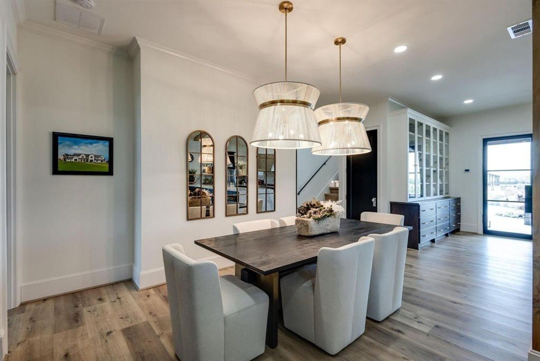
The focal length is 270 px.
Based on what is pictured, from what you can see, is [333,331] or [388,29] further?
[388,29]

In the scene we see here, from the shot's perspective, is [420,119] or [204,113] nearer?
[204,113]

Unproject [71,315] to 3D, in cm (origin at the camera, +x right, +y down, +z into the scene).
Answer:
(-188, 127, 253)

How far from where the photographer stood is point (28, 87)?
274 centimetres

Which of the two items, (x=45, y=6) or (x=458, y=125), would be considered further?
(x=458, y=125)

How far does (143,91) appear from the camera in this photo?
10.1 feet

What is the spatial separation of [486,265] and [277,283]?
3652 millimetres

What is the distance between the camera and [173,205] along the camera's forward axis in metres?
3.35

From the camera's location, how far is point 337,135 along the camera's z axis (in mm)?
2598

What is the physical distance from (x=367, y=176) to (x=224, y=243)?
397 cm

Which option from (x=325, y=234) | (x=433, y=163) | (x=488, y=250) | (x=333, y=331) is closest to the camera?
(x=333, y=331)

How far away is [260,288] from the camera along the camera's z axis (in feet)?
6.75

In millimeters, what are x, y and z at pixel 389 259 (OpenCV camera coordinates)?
(1031, 680, 2309)

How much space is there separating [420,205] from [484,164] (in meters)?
2.68

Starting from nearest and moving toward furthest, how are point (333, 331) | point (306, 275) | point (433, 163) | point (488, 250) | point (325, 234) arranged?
point (333, 331) < point (306, 275) < point (325, 234) < point (488, 250) < point (433, 163)

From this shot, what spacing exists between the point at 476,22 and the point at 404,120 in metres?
2.38

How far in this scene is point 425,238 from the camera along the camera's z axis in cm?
495

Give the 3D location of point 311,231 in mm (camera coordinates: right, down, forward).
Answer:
(388, 483, 2518)

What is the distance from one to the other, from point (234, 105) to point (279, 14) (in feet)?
5.24

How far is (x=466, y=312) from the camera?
2.57 metres

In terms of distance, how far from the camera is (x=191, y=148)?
11.4 feet

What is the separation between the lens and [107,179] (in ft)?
10.5

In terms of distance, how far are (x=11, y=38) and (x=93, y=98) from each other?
87 cm
